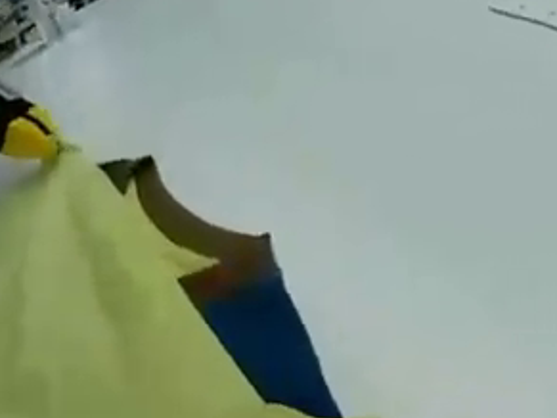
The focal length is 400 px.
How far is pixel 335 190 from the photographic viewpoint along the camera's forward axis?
0.646 ft

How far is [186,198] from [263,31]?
9.99 inches

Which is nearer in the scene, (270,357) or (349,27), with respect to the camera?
(270,357)

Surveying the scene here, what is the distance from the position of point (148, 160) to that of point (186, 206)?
5.9 centimetres

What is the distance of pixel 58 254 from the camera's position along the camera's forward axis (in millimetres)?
223

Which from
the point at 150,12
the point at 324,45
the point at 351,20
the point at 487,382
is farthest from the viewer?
the point at 150,12

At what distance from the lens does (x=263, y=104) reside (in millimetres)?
280

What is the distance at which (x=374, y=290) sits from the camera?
15.1 centimetres

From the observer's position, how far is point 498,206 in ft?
0.535

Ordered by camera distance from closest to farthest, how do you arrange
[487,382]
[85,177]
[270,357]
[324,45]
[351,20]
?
[487,382]
[270,357]
[85,177]
[324,45]
[351,20]

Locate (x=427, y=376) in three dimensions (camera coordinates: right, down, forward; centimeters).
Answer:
(4.9, 5.6, 12.1)

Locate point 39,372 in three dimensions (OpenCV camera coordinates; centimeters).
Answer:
(-12.4, 7.4, 16.5)

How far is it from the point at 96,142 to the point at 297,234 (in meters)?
0.231

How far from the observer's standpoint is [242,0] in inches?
21.06

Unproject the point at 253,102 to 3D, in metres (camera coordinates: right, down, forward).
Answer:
(-0.020, -0.077, 0.287)

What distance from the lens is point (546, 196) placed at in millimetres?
159

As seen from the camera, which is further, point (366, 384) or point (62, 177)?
point (62, 177)

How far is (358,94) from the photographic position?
0.259 meters

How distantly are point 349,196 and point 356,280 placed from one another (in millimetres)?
49

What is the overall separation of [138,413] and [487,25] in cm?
38.4

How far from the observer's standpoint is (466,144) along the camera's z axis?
0.646 feet

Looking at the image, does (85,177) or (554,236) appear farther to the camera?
(85,177)

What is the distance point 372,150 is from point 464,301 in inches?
4.05
